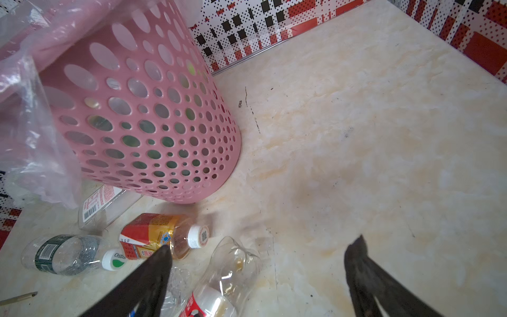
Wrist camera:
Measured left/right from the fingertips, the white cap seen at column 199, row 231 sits 8 cm to the left.
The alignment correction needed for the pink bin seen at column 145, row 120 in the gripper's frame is 11 cm to the left and 4 cm up.
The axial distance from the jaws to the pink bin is 11 cm.
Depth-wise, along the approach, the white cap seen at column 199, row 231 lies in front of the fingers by 12 cm.
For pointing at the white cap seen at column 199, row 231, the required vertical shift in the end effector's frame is down.
